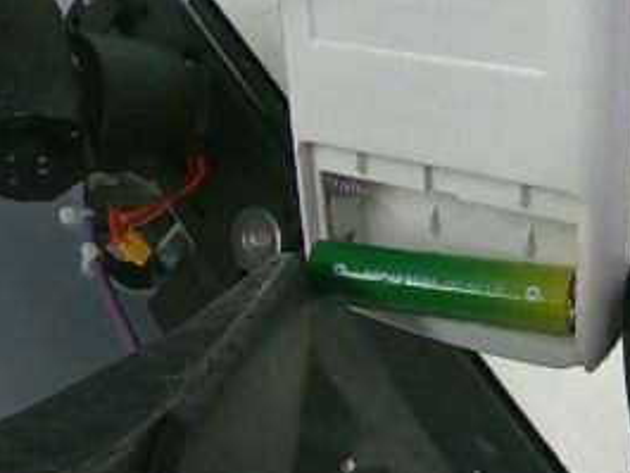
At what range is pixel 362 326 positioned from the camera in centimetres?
40.1

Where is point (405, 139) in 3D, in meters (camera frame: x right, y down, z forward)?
(0.013, -0.014, 0.134)

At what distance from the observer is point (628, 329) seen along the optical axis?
5.56 inches

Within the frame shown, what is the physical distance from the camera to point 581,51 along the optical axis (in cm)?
11.2

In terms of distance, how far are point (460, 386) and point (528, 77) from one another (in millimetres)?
265

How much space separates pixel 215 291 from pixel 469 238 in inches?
12.89

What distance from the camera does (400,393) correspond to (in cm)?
38.9

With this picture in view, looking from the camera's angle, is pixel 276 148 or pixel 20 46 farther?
pixel 276 148

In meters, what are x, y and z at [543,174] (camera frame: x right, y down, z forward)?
(0.030, -0.008, 0.122)

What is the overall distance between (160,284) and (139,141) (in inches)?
3.58

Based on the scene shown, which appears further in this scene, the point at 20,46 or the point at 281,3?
the point at 20,46

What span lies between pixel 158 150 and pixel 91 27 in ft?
0.353

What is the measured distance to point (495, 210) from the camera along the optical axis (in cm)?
13.5

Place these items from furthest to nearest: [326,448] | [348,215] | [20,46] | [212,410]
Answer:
[326,448], [20,46], [348,215], [212,410]

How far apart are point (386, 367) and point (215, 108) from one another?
0.147 metres

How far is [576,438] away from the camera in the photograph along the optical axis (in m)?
0.335

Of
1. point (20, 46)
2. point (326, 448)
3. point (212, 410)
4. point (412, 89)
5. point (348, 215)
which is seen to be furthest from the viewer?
point (326, 448)

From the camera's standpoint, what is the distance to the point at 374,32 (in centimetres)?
12.9

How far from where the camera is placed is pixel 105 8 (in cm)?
49.6

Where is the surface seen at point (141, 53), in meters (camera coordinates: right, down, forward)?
(-0.075, -0.081, 0.425)

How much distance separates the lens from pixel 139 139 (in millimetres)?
422

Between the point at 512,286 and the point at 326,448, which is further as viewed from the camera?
the point at 326,448
